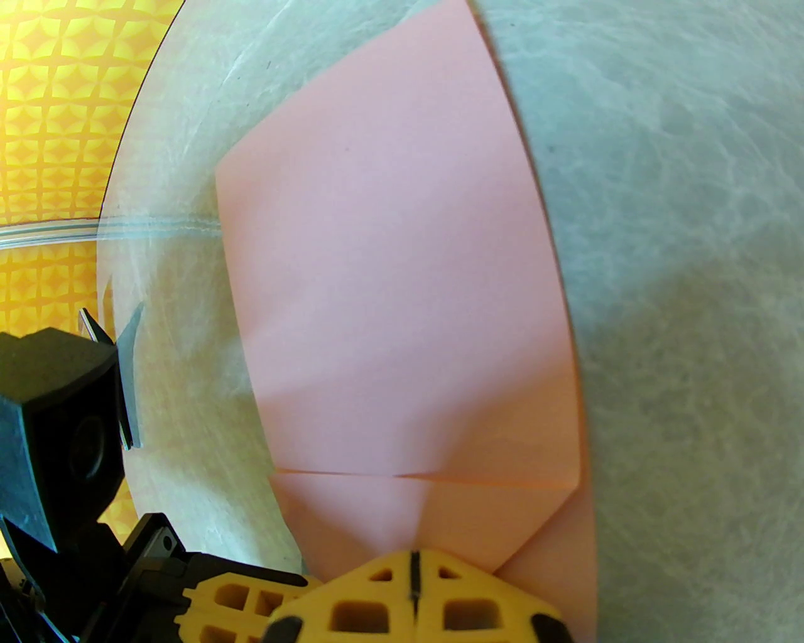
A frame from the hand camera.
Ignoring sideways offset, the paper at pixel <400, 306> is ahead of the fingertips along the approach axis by 0.023 m.
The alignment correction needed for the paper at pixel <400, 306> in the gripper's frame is 0.004 m to the left and 0.052 m up.
